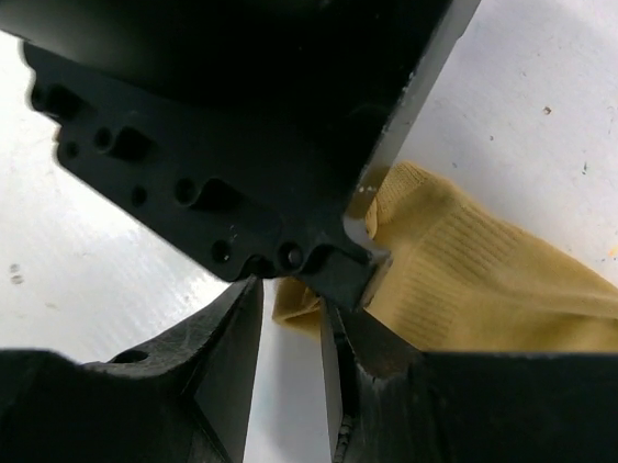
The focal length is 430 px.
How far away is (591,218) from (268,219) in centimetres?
14.6

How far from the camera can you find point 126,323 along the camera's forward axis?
173 millimetres

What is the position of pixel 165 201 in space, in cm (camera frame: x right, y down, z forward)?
(-2.4, -0.5, 7.2)

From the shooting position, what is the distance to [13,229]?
0.181 m

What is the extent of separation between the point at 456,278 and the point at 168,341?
0.102 meters

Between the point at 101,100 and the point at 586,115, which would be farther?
the point at 586,115

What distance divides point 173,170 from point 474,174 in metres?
0.126

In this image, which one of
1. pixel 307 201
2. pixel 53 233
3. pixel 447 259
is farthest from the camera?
pixel 53 233

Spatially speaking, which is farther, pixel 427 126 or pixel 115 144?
pixel 427 126

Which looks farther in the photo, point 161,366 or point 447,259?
point 447,259

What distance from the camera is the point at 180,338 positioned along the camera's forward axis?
0.087 meters

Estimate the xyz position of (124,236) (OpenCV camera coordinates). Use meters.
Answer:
(-0.075, 0.002, 0.175)

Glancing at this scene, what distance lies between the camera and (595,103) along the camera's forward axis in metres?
0.161

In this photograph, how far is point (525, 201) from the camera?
0.161 meters

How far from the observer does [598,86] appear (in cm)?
16.1

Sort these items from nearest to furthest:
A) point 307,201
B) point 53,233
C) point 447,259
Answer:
point 307,201, point 447,259, point 53,233

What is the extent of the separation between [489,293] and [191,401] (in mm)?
116

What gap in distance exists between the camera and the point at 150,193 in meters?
0.073

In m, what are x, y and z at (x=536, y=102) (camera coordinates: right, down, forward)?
(0.086, -0.049, 0.163)

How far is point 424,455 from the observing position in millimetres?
33

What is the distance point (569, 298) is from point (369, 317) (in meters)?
0.083

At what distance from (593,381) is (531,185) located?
0.476ft

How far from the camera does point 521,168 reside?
0.162 metres
